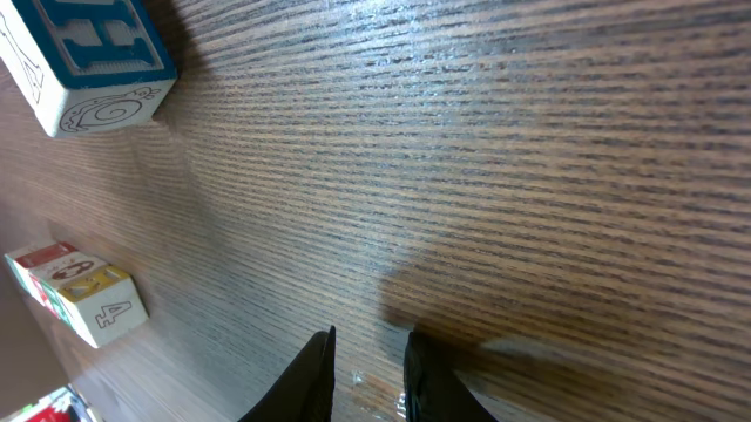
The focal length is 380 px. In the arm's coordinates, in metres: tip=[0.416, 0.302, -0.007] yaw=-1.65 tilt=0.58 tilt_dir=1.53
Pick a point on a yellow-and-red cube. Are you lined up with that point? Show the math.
Yellow-and-red cube: pixel (75, 292)
Spot straight below the gripper: (387, 331)
Offset right in the picture ≈ -0.184 m
Offset up in the picture ≈ -0.056 m, after correcting for the viewing angle (in raw pixels, the point is above the landing spot)
Picture right, in the arm's axes = (cos(yaw), sin(yaw)) = (cos(-1.65), sin(-1.65)) = (-0.079, -0.997)
Picture up, in the arm's axes = (-sin(yaw), cos(yaw)) = (0.997, -0.079)
Move = offset right · picture right + offset up · picture up = -0.184 · (-0.079, -0.997) + (-0.056) · (0.997, -0.079) = (-0.041, 0.188) m
New position = tip + move = (0.416, 0.302) + (-0.041, 0.188) = (0.375, 0.490) m
Distance to move = √((-0.041)² + 0.188²) = 0.192 m
Lined up (within 0.02 m)? 0.192 ≥ 0.02, so no
